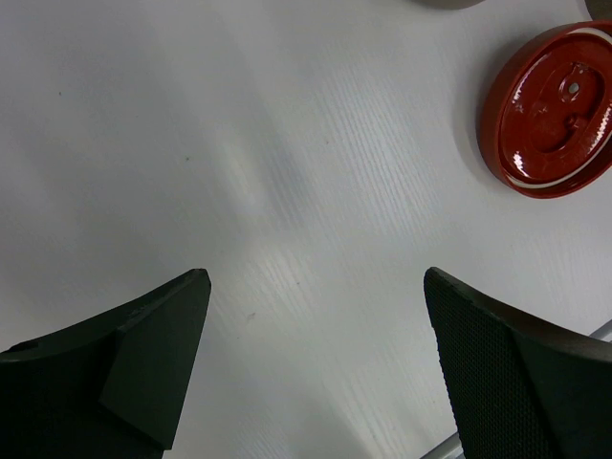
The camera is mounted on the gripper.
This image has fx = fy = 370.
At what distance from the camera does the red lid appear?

around 0.261 m

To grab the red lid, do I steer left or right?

right

